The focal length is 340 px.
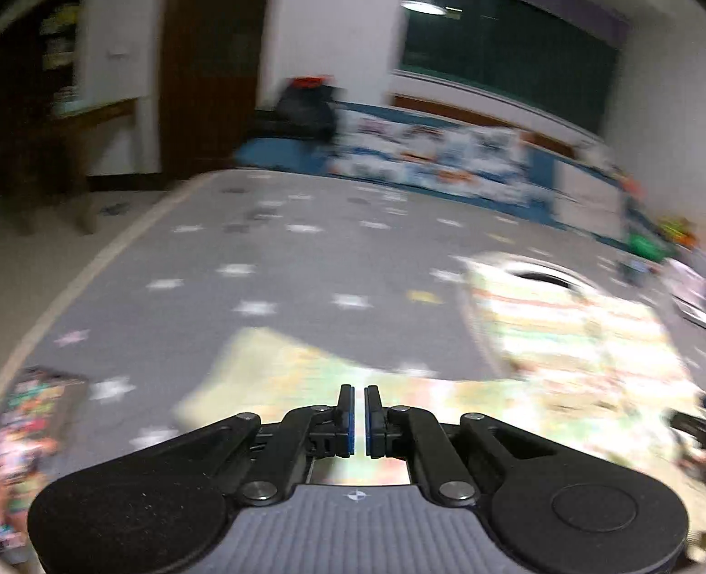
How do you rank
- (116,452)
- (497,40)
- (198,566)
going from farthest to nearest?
(497,40) → (116,452) → (198,566)

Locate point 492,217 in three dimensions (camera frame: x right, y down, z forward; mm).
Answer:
(255, -131, 579)

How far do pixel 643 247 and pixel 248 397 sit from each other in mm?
2309

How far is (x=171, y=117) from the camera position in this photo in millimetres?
2003

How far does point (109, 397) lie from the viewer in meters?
0.186

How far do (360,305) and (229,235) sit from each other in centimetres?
19.2

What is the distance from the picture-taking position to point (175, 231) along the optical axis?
1.273 ft

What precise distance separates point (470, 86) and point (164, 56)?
230.2 cm

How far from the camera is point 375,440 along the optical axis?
9.6cm

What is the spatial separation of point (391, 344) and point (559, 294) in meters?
0.272

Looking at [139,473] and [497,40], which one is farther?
[497,40]

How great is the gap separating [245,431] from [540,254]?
20.81 inches

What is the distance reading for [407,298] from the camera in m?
0.331

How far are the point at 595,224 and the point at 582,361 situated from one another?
6.736ft

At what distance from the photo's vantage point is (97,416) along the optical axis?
0.171m

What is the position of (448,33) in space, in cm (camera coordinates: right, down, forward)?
(74.4, -206.0, 207.6)

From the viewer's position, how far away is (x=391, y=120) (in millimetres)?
1768

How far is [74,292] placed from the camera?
0.268 m

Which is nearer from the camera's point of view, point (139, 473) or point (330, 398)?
point (139, 473)

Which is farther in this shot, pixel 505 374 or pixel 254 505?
pixel 505 374

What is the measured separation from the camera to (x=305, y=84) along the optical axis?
1.627 meters

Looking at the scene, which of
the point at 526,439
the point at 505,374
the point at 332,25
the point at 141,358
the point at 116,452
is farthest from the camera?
the point at 332,25

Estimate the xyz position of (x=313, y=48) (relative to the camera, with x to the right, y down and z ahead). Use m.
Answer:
(-0.250, -1.489, 1.711)
